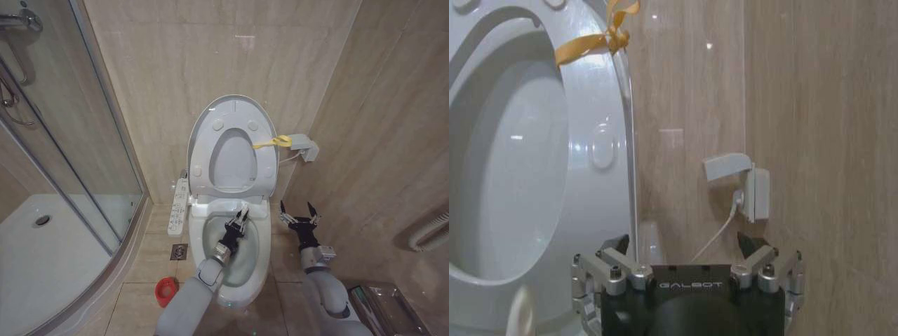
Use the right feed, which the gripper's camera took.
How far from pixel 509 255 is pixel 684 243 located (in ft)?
1.384

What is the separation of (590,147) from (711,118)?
42.4cm

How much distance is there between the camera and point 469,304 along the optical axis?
0.288 m

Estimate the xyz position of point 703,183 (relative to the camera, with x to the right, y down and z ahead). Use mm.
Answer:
(80, 27, 655)

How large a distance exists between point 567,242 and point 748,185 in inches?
16.71

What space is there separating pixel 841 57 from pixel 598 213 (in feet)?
1.277

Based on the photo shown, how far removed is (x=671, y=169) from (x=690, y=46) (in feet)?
0.898

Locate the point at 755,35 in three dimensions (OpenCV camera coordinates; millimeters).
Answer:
(219, -278, 621)

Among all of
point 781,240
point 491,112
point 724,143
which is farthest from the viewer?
point 724,143

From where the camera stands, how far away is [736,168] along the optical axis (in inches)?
21.84

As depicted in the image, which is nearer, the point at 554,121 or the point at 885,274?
the point at 885,274

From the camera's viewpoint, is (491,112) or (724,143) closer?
(491,112)

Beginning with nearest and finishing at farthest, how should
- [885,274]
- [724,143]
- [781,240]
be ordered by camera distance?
[885,274] < [781,240] < [724,143]

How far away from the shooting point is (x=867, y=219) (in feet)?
0.962

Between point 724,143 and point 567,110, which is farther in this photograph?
point 724,143

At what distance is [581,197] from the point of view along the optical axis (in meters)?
0.281

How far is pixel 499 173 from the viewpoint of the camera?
13.97 inches

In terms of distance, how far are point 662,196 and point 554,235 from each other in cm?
39.2

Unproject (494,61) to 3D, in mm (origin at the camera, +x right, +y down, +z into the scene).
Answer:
(-290, -131, 359)

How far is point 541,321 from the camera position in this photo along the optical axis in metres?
0.289

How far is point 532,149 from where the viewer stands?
1.190ft

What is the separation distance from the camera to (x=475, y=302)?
289 mm

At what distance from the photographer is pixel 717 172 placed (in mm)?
547
